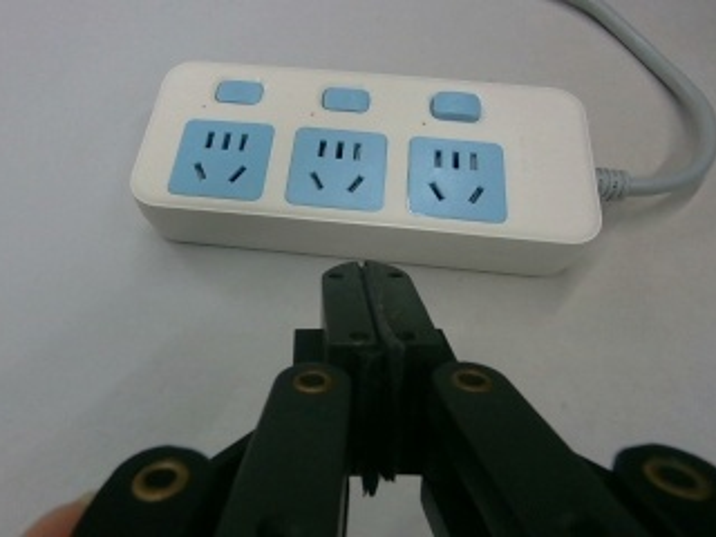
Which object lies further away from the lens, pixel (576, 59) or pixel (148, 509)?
Pixel (576, 59), it's more distant.

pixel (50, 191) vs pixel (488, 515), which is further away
pixel (50, 191)

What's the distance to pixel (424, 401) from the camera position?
Estimated at 0.081 m.

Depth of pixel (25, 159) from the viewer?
Somewhere near 0.204 m.

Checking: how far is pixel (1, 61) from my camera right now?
Looks like 0.228 m.

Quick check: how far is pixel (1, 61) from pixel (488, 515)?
~0.291 m

